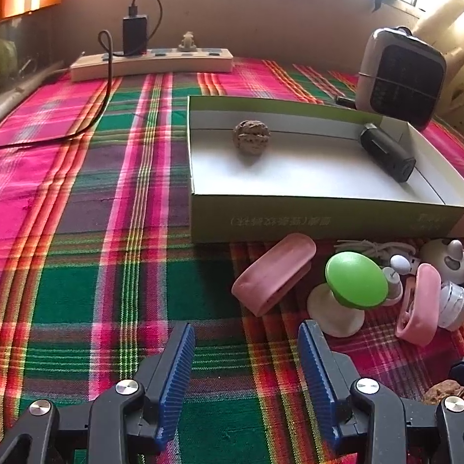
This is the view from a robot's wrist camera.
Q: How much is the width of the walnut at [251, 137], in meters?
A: It's about 0.030 m across.
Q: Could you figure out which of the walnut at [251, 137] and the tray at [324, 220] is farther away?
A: It's the walnut.
